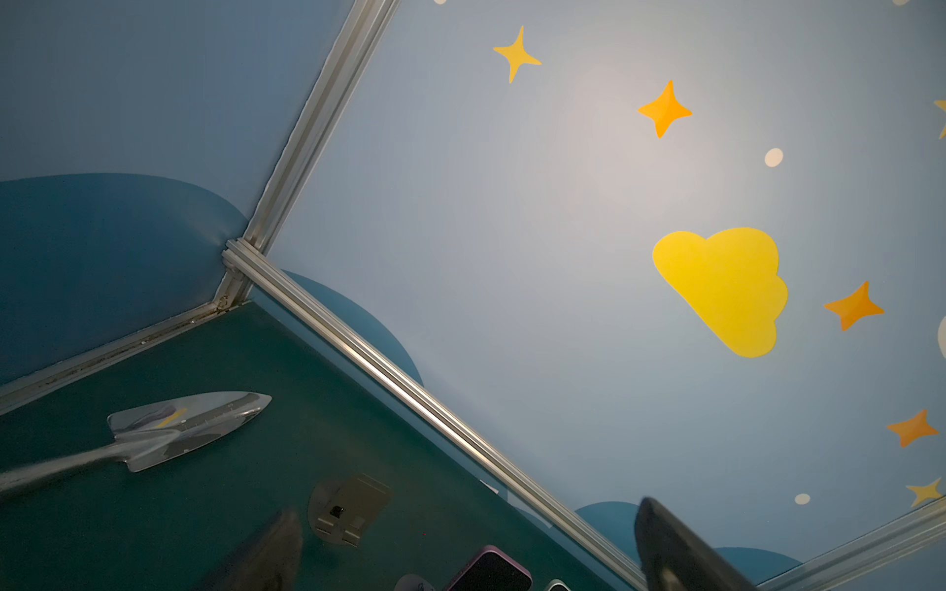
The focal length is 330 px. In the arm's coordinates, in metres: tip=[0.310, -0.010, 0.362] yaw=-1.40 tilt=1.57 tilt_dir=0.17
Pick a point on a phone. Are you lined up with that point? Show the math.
Phone: pixel (481, 571)
Going straight down, the gripper lands: below the image
Gap right in the image ~ 0.194 m
Gap up in the image ~ 0.142 m
Image right, in the arm's axes = (cos(yaw), sin(yaw)) = (cos(-1.40), sin(-1.40)) = (0.170, -0.985)
Image up, in the arm's axes = (-sin(yaw), cos(yaw)) = (0.985, 0.170)
Move = gap right * image right + gap up * image up = 0.194 * (0.170, -0.985) + 0.142 * (0.985, 0.170) = (0.173, -0.167) m
Goal = tip + move = (0.310, -0.010) + (0.173, -0.167) = (0.483, -0.177) m
Distance to move = sqrt(0.173**2 + (-0.167)**2) = 0.240 m
Lined up (within 0.02 m)? 0.240 >= 0.02, so no
